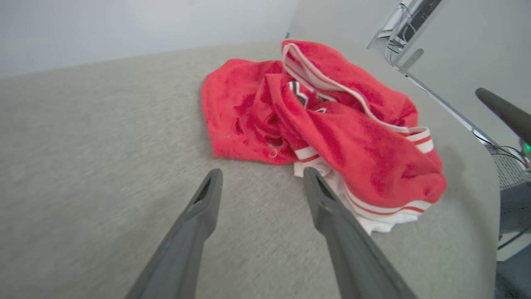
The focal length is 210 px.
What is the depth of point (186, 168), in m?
0.171
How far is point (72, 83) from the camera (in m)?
0.206
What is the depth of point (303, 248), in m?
0.157
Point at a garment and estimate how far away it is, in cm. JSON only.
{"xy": [301, 110], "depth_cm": 18.7}
